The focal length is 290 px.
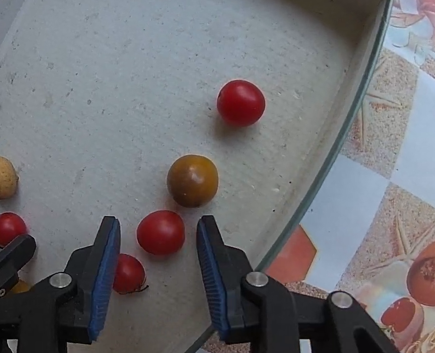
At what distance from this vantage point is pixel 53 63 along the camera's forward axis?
0.139m

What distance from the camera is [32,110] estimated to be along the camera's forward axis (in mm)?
142

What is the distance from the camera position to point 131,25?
0.133 meters

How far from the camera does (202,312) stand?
0.467 ft

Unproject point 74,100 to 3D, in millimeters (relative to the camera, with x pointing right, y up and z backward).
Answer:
(-76, 41, -139)

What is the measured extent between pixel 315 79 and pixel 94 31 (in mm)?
120

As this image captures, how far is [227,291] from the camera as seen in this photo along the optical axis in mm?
75

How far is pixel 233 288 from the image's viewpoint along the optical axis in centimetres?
7.6

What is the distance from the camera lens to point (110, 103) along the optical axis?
137 mm

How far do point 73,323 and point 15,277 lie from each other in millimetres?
93

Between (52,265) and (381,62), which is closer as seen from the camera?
(381,62)

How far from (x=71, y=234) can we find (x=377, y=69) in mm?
187

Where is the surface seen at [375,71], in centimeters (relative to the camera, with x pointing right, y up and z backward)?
(8.4, 5.0, -12.7)

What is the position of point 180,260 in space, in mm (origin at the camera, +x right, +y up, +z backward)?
(-17, -42, -141)

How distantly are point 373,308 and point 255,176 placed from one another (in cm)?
10.5

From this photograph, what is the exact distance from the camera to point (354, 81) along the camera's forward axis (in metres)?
0.107

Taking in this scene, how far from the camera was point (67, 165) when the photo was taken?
0.142 m

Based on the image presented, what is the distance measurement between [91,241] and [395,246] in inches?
6.49

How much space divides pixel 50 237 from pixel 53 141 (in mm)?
57
